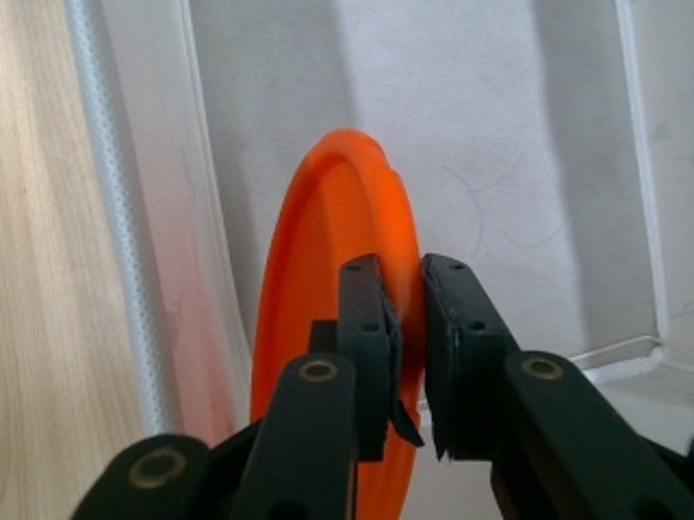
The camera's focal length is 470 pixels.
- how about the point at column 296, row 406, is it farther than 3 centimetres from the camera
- yep
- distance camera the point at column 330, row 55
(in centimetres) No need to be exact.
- 27 centimetres
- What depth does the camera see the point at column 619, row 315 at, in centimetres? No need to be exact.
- 30 centimetres
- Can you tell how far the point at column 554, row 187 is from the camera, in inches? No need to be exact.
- 11 inches
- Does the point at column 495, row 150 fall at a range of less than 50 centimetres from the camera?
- yep
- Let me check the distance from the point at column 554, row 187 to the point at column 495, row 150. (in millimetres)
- 44 millimetres
